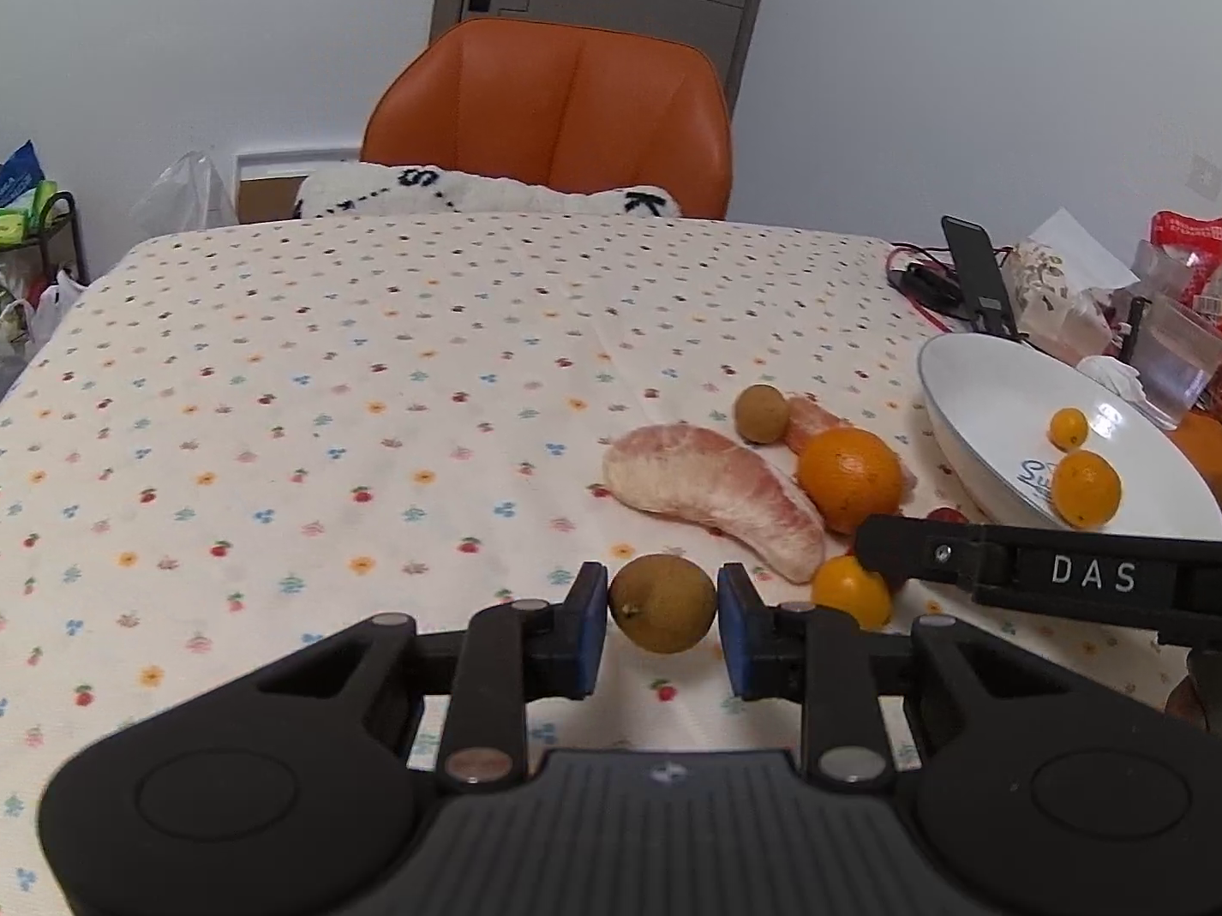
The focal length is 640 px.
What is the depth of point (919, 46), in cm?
107.9
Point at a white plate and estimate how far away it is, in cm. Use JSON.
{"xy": [973, 404], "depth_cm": 33.7}
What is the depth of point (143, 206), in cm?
98.0
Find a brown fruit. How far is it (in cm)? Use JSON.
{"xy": [662, 602], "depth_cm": 14.2}
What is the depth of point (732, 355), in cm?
35.1
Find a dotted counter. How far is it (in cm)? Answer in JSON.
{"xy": [331, 386], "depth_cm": 25.7}
